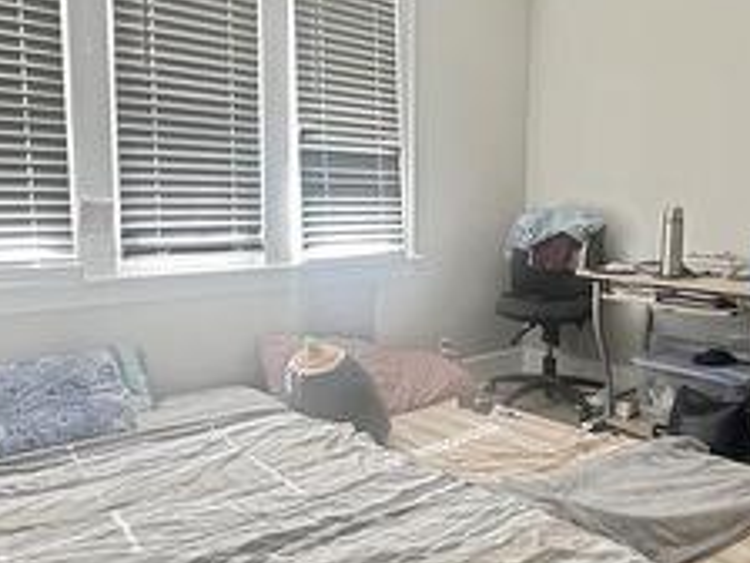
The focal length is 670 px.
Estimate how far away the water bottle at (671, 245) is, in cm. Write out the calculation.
Edge pixels: (671, 205), (671, 277)
Physical size ≈ 35.3 cm
Size in pixels = 277 - 205 = 72 px
Depth = focal length · physical size / size in pixels = 670 · 35.3 / 72 = 328.5 cm
